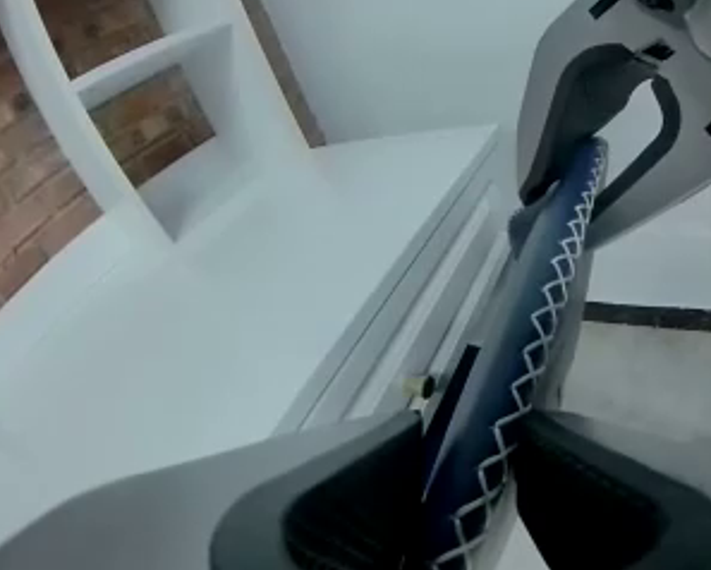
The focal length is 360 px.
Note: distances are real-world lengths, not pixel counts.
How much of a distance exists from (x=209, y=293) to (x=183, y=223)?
255 mm

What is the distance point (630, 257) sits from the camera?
702 millimetres

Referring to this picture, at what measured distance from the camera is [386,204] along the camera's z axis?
36.3cm

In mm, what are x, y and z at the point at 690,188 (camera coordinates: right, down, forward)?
(119, -33, 90)

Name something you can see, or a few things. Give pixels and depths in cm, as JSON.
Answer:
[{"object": "chair", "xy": [537, 317], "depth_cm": 10.3}, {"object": "white table", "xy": [159, 350], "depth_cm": 35.0}]

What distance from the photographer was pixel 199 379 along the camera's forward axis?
29.0cm

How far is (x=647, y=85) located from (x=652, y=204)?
1.951ft

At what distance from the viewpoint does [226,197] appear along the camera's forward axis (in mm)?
602

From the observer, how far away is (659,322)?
77.0 centimetres

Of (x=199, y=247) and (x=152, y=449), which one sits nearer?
(x=152, y=449)

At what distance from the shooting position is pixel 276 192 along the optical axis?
1.727 feet

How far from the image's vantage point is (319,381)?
0.800ft

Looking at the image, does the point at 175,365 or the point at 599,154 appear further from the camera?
the point at 175,365

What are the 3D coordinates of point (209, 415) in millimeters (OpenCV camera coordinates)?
(-104, 91, 257)

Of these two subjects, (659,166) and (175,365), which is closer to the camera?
(659,166)

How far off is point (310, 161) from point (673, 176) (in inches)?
21.54

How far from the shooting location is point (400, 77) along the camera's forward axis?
74.9 cm

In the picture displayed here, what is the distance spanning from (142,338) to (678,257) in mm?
994
